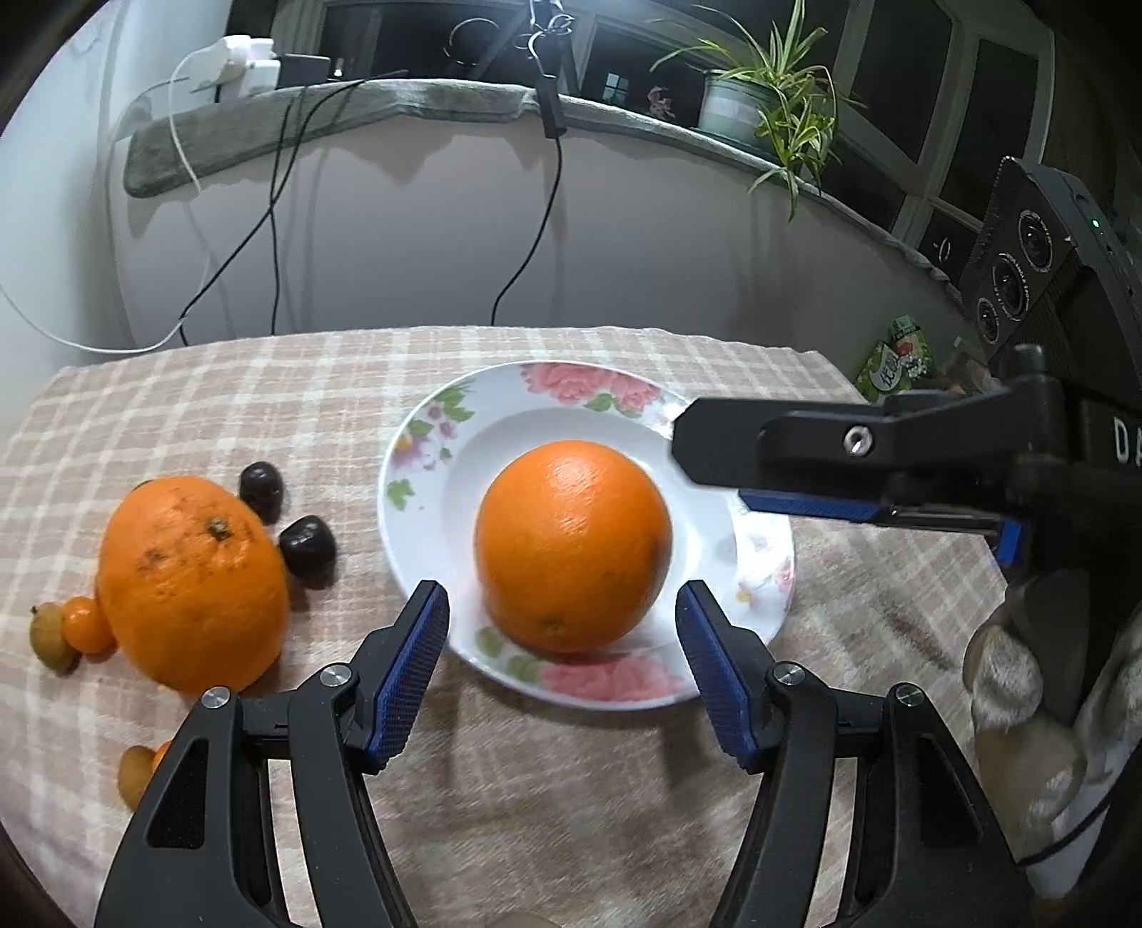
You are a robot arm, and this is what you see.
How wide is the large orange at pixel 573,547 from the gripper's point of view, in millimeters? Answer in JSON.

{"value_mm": 56}

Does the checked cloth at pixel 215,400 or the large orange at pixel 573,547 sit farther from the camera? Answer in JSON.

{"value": "checked cloth"}

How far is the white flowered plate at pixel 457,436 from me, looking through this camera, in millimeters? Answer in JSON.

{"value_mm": 194}

